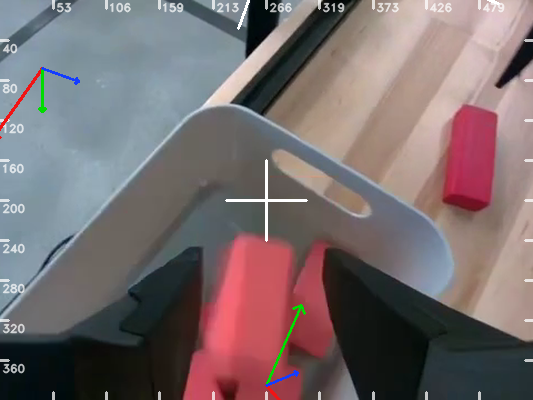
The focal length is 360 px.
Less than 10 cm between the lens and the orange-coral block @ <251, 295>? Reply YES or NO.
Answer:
NO.
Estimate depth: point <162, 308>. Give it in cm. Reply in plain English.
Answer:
Looks like 6.5 cm.
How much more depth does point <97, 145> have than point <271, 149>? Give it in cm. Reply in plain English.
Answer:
It's 102.5 cm farther away.
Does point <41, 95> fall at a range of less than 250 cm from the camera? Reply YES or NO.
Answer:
YES.
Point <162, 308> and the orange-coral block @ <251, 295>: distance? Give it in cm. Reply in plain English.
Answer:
approx 12.4 cm
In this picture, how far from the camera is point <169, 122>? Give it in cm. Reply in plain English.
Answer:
127.2 cm from the camera.
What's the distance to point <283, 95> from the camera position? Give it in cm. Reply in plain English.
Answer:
28.2 cm.
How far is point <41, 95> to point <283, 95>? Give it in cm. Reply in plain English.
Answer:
The distance is about 135.4 cm.
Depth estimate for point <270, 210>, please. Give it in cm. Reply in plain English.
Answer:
Roughly 23.2 cm from the viewpoint.
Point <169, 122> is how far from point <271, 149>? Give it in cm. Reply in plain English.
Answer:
Just about 116.5 cm.
